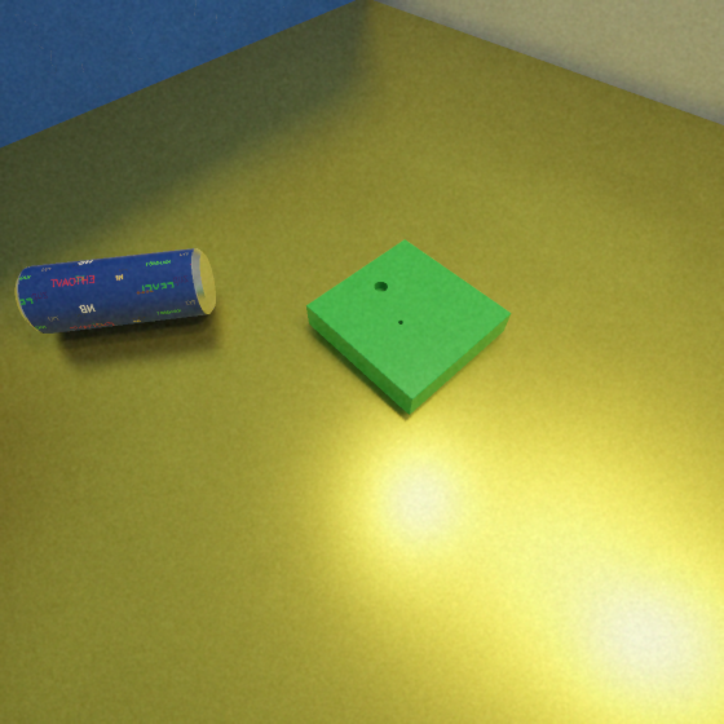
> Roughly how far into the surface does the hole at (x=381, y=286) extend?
about 8 mm
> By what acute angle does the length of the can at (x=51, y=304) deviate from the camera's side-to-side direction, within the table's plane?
about 9°
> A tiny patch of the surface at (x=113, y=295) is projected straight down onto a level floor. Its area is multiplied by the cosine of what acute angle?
about 51°
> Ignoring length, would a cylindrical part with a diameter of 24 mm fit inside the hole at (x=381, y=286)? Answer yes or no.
no
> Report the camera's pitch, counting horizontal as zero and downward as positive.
about 57°
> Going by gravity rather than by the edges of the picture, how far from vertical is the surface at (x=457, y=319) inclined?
about 90°
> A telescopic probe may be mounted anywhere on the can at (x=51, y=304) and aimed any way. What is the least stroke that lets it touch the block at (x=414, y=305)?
about 77 mm
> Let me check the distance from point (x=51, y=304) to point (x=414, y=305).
about 271 mm
